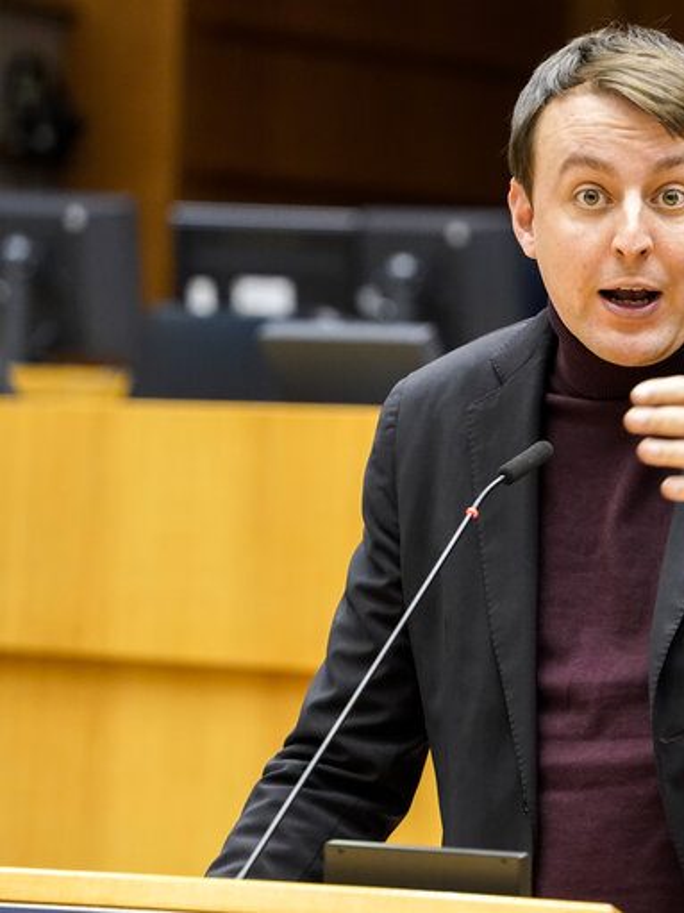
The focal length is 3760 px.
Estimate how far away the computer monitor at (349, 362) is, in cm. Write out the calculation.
Endpoints: (260, 350), (442, 350)
True span ≈ 34.2 cm
Apparent span = 442 − 260 = 182 px
Distance = focal length × true span / apparent span = 3760 × 34.2 / 182 = 706.5 cm
